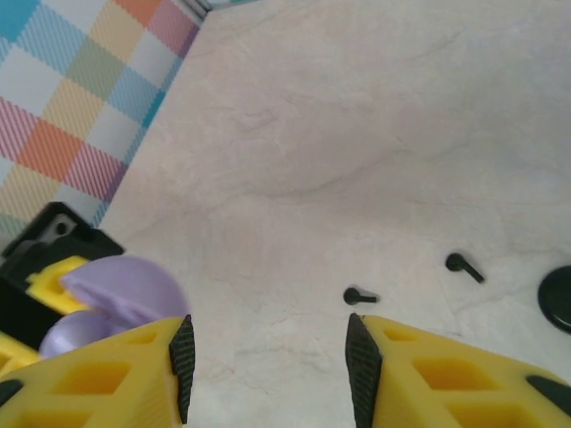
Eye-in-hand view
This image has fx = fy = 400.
Tell me how far the end effector's fingertips are from the black case @ (568, 299). Use mm. Tell me briefly.
About 276 millimetres straight-line.
